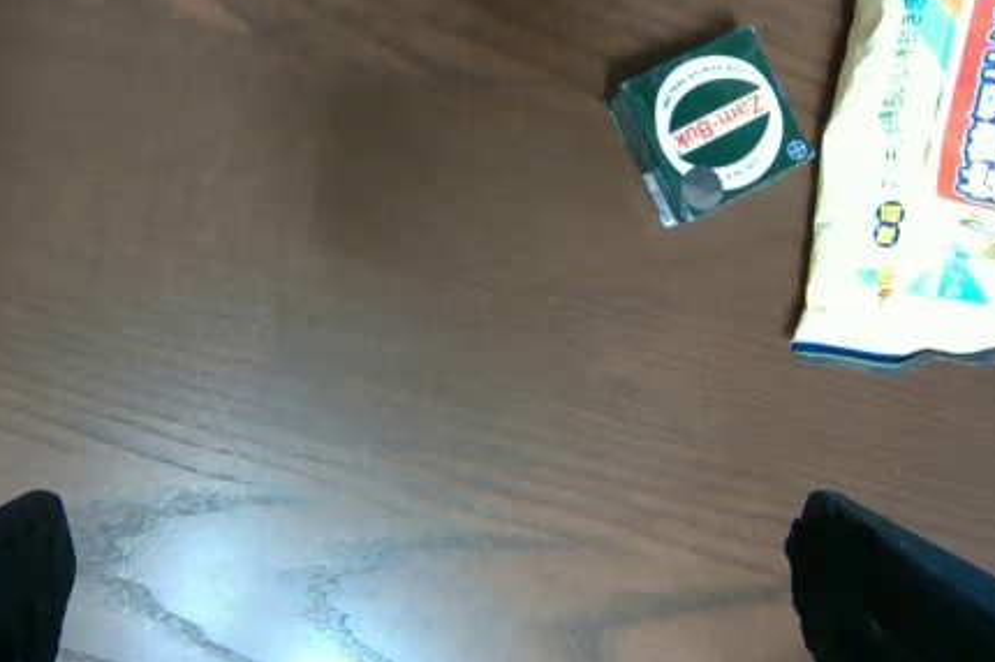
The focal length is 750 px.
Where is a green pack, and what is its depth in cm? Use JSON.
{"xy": [704, 116], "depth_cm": 30.4}
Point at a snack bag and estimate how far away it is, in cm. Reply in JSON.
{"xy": [986, 211], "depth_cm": 29.6}
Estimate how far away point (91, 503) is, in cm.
28.9
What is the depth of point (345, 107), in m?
0.31
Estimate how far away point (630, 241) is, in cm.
32.4
